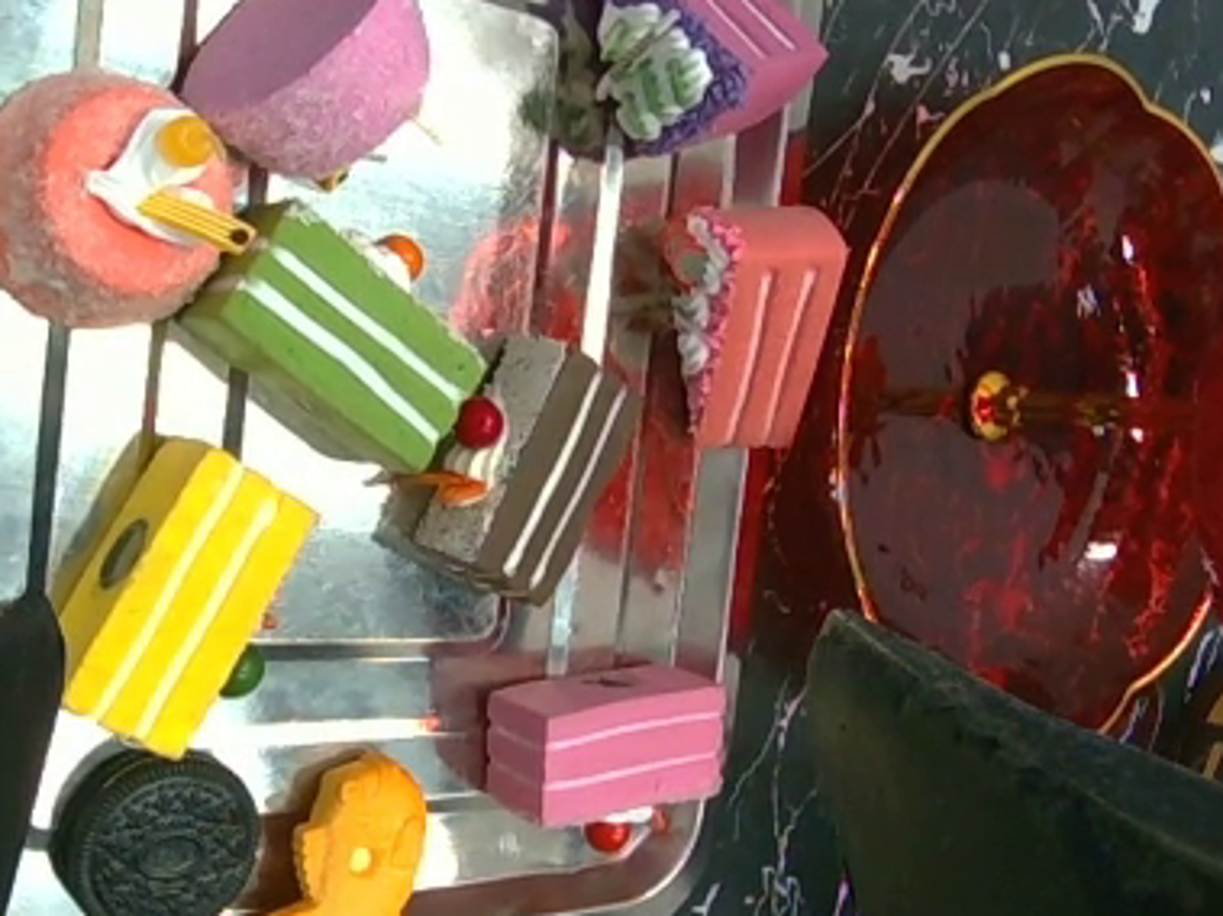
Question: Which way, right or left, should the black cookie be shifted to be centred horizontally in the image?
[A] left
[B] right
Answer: B

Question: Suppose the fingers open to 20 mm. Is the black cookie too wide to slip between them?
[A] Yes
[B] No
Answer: A

